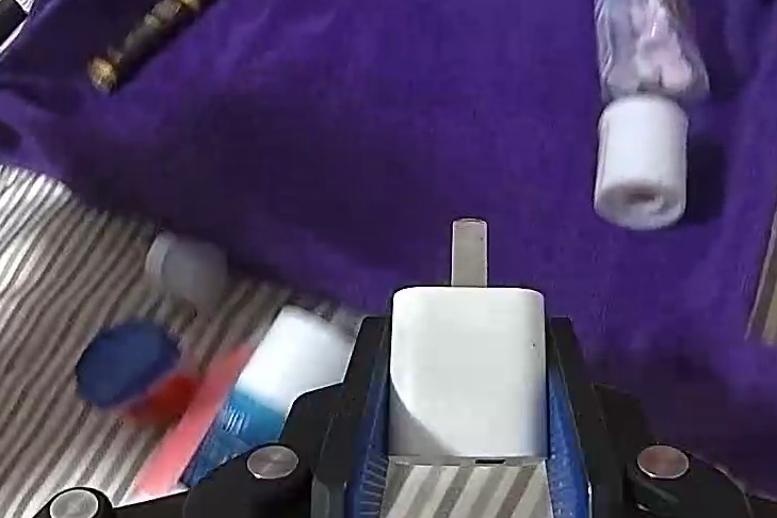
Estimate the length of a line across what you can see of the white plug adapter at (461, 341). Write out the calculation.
Real span ≈ 2.5 cm
Endpoints: (391, 341), (545, 341)
Span in the image = 545 - 391 = 154 px
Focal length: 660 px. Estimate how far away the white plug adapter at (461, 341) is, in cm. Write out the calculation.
Depth = focal length · real span / span in the image = 660 · 2.5 / 154 = 10.7 cm
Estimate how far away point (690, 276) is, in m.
0.192
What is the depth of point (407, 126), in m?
0.245
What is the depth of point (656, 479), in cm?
7.4
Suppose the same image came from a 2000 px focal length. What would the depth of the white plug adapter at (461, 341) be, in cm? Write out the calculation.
Depth = focal length · real span / span in the image = 2000 · 2.5 / 154 = 32.5 cm
